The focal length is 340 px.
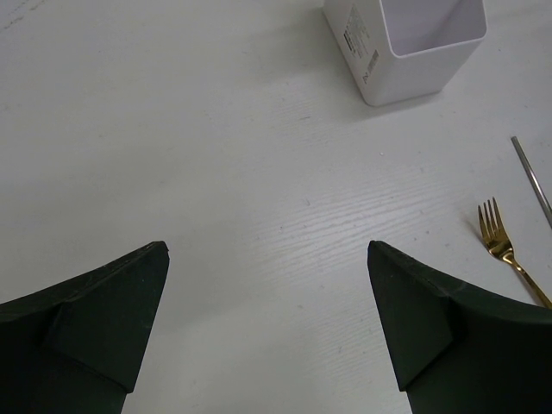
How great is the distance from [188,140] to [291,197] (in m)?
0.112

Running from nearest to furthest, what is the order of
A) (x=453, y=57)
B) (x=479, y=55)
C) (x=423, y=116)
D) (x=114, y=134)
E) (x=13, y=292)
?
1. (x=13, y=292)
2. (x=453, y=57)
3. (x=114, y=134)
4. (x=423, y=116)
5. (x=479, y=55)

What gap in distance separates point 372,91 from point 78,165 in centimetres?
28.2

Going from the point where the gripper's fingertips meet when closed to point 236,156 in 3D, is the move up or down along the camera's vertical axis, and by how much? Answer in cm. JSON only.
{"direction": "up", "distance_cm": 6.8}

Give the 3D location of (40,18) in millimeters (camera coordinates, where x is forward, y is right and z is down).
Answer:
(355, -252, -205)

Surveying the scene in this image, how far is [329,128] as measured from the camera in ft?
1.086

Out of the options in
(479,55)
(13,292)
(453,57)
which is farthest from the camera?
(479,55)

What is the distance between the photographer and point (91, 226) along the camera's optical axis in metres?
0.288

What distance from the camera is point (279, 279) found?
283 mm

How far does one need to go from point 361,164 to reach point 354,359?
172 mm

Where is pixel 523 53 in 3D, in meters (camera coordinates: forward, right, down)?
(0.374, 0.275, -0.177)

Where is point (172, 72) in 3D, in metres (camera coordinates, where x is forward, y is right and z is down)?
(0.343, -0.108, -0.143)

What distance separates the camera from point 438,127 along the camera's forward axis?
1.109ft

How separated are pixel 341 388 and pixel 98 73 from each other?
1.205ft

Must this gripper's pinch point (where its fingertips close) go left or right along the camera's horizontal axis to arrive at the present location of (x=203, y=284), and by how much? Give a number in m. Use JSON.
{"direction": "left", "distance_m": 0.056}

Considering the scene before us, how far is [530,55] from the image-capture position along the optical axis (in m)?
0.374

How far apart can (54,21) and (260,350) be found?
1.292 ft

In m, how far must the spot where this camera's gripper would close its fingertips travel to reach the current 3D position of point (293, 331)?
0.146

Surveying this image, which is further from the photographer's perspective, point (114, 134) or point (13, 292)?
point (114, 134)

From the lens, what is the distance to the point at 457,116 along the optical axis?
0.344 meters

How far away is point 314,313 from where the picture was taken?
0.275 meters

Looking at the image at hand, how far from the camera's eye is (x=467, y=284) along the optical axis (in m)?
0.094

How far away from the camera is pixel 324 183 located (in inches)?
12.29

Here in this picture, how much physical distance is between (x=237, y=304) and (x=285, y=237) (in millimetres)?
69

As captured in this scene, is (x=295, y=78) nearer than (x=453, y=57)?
No

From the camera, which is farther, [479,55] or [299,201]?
[479,55]

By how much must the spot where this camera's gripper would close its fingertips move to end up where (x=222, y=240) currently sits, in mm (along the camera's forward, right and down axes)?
(141, -42, 8)
